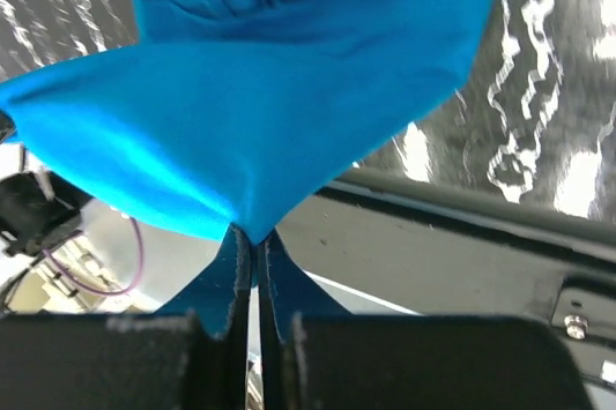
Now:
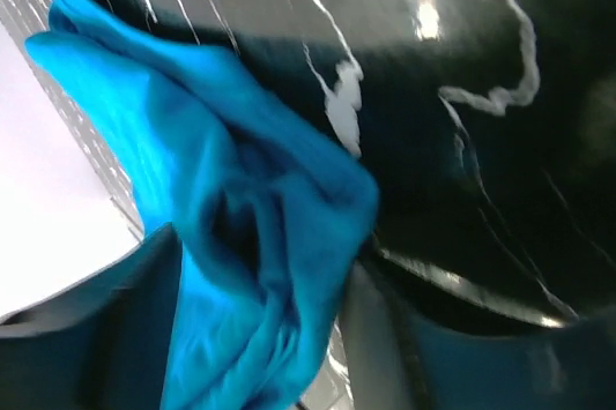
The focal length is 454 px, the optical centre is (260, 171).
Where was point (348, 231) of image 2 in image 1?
moved
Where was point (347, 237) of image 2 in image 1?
moved
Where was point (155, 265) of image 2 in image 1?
on the gripper
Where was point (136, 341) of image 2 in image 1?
on the gripper
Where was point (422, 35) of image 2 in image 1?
out of view
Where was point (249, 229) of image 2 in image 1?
out of view
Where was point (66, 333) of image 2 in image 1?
on the gripper
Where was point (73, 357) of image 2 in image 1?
on the gripper
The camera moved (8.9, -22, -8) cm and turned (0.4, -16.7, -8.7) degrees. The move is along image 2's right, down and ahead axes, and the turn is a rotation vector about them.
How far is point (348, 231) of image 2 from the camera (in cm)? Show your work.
Match in image 1: it moved, so can't triangulate
Depth ≈ 11.3 cm
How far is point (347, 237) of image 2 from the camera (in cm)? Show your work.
Match in image 1: it moved, so can't triangulate
Depth ≈ 11.3 cm
